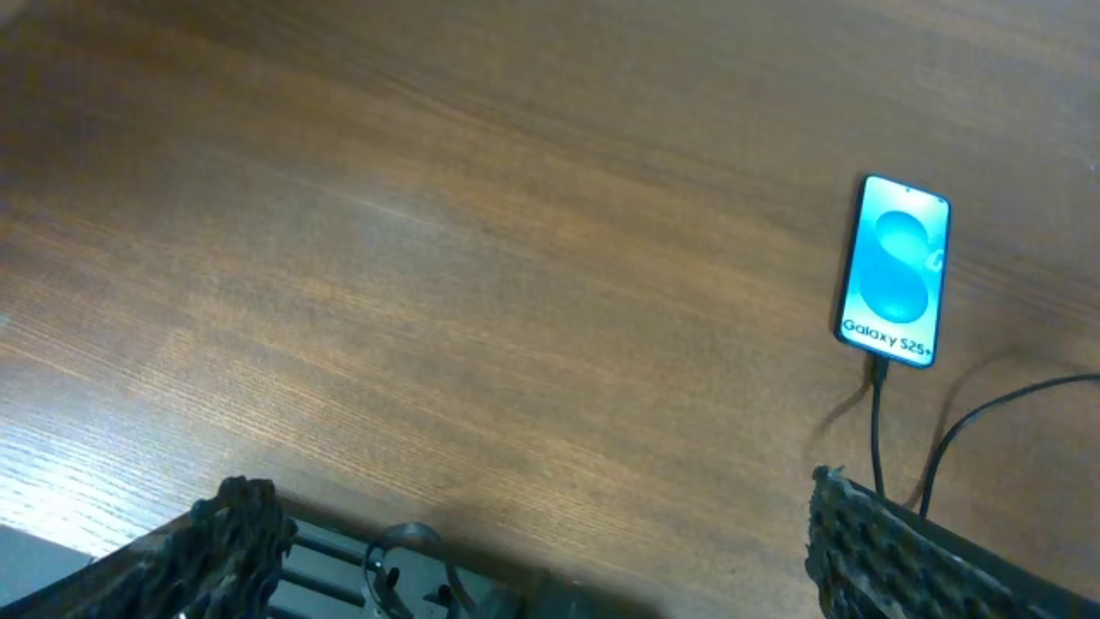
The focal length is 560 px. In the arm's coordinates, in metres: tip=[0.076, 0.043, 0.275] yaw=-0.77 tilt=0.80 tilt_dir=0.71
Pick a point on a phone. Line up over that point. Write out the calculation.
Phone: at (891, 294)
Going straight down, the gripper lands at: (507, 508)
Error right in the image ≈ 0.292 m
Error up in the image ≈ 0.160 m
Image right, in the arm's axes = (cos(yaw), sin(yaw)) = (cos(-0.77), sin(-0.77)) = (0.718, -0.696)
Image up, in the arm's axes = (-sin(yaw), cos(yaw)) = (0.696, 0.718)
Move = error right × image right + error up × image up = 0.292 × (0.718, -0.696) + 0.160 × (0.696, 0.718) = (0.321, -0.088) m
New position = tip + move = (0.076, 0.043) + (0.321, -0.088) = (0.397, -0.045) m
Distance to move = √(0.321² + (-0.088)²) = 0.333 m
Lined up before moving (within 0.02 m)? 0.333 ≥ 0.02, so no
